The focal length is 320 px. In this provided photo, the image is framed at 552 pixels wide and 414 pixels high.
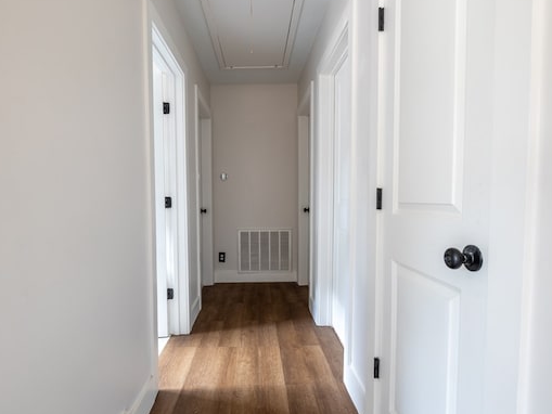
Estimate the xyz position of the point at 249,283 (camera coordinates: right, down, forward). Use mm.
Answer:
(-325, 930, 3852)

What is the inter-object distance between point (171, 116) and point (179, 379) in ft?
5.81

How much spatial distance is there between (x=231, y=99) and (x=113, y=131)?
9.34ft

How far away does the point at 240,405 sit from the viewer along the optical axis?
1567 mm

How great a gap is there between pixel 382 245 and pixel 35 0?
1323 mm

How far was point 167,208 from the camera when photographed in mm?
2341

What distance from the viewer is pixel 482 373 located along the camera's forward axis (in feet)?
2.53

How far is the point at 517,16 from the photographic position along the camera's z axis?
2.21ft

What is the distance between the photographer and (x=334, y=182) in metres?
2.51

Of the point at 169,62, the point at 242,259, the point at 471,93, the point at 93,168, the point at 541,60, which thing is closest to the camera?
the point at 541,60

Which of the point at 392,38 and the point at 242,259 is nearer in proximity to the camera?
the point at 392,38

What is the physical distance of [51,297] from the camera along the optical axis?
30.9 inches

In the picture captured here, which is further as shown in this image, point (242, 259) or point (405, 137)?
point (242, 259)

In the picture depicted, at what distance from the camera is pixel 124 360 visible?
1.24 metres

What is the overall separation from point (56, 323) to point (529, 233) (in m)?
1.11

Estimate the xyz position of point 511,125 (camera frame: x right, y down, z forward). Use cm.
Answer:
(47, -17, 69)

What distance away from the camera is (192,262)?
8.59ft

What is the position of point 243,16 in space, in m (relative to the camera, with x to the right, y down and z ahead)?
(-0.24, -1.36, 2.33)

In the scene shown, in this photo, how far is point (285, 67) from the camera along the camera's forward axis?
3.32 metres

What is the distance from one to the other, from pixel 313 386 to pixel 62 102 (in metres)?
1.77

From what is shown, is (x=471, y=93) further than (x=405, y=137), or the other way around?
(x=405, y=137)

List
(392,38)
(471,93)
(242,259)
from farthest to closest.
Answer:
(242,259)
(392,38)
(471,93)

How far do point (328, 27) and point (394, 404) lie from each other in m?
2.21
